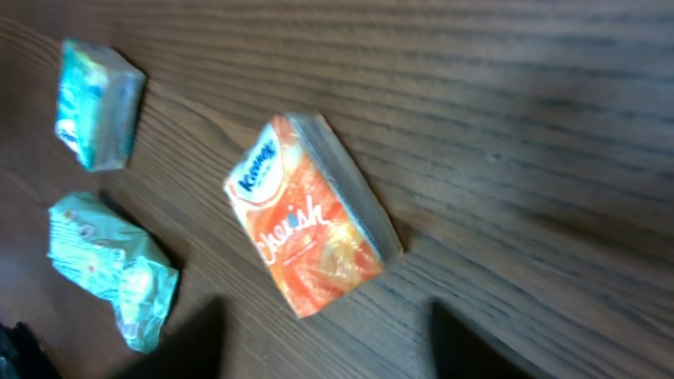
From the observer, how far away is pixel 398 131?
0.14 metres

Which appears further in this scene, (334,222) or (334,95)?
(334,95)

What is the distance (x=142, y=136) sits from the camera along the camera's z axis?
0.24 meters

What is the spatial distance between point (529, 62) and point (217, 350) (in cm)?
12.9

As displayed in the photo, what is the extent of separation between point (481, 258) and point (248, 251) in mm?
125

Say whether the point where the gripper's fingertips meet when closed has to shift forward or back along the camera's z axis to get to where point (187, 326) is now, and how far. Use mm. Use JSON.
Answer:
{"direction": "back", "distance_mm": 23}

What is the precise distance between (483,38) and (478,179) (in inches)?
1.95

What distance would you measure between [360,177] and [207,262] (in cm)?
12.5

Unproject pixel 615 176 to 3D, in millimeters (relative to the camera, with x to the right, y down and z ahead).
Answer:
(87, -4, 104)

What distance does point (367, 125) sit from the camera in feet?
0.48

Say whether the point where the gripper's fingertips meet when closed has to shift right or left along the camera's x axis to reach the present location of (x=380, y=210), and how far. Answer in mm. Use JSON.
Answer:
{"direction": "right", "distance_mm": 20}

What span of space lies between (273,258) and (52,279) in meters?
0.35

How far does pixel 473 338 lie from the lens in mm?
68

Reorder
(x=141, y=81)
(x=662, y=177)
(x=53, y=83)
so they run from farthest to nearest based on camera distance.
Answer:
(x=53, y=83), (x=141, y=81), (x=662, y=177)

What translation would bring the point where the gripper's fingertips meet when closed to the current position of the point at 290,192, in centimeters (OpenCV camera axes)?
(-1.7, -3.3, 4.3)

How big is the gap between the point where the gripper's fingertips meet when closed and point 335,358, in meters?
0.09

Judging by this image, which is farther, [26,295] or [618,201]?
[26,295]

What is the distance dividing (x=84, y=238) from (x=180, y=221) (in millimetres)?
74

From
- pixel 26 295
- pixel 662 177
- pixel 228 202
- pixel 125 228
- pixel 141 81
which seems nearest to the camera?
pixel 662 177

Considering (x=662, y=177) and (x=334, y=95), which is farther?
(x=334, y=95)

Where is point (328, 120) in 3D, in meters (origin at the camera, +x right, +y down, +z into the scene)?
(-0.003, -0.031, 0.156)

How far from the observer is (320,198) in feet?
0.43

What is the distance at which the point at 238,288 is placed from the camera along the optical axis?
0.20 metres

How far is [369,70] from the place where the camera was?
0.467 ft

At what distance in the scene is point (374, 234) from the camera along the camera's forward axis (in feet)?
0.43

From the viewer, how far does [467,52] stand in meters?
0.12

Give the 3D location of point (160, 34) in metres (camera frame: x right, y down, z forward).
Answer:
(-0.108, -0.096, 0.211)
